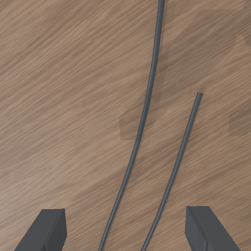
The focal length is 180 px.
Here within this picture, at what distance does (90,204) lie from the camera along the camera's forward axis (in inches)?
6.67

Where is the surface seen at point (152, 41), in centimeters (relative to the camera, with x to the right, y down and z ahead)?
(2.0, -6.3, 13.4)

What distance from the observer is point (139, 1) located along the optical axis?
0.127m

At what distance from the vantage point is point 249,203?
17.5 cm

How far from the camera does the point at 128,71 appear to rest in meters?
0.139

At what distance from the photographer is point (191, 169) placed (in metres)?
0.163

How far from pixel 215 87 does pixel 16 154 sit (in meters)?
0.176

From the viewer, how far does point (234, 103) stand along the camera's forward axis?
0.487ft

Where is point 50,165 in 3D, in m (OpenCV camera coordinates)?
(-0.066, 0.035, 0.158)

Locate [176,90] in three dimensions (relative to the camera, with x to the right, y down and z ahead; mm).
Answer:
(41, -29, 144)

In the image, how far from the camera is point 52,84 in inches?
5.53

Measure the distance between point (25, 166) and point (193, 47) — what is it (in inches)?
6.69

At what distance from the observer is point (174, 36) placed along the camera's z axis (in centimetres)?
13.4

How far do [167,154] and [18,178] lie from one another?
0.443ft

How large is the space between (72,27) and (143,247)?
0.208 meters

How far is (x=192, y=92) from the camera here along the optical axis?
145mm
